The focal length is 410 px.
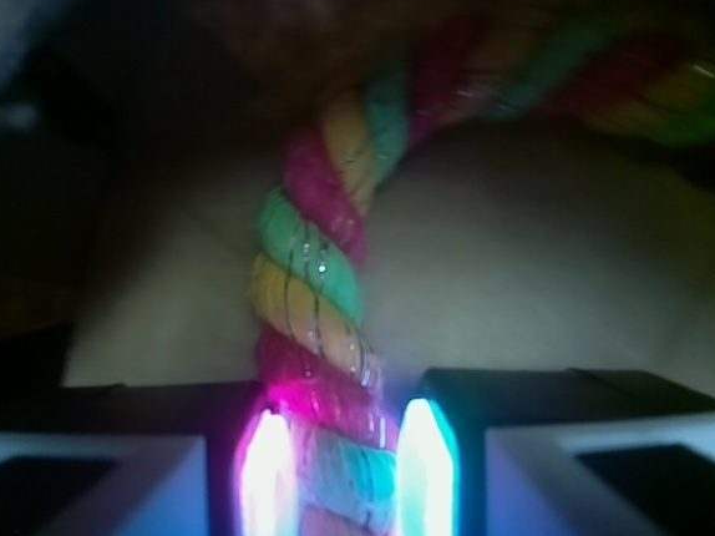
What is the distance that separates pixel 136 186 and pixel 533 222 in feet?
0.240

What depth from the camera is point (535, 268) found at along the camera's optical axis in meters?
0.068

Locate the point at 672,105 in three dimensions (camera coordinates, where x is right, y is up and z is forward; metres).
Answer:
(0.054, 0.028, 0.068)

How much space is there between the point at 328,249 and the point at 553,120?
0.046 meters

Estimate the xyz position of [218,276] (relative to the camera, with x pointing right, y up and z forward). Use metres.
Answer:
(-0.024, -0.001, 0.071)

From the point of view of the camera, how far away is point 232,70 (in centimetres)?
7.7

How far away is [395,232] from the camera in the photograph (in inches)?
2.80

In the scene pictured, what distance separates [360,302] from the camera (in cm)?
6.9

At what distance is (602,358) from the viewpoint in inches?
2.53

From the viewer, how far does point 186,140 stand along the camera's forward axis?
78 mm

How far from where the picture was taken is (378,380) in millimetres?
66

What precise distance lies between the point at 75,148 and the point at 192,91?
0.085 ft

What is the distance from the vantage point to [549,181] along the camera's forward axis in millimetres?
72

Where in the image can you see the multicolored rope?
(312,322)

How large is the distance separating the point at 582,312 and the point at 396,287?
30mm
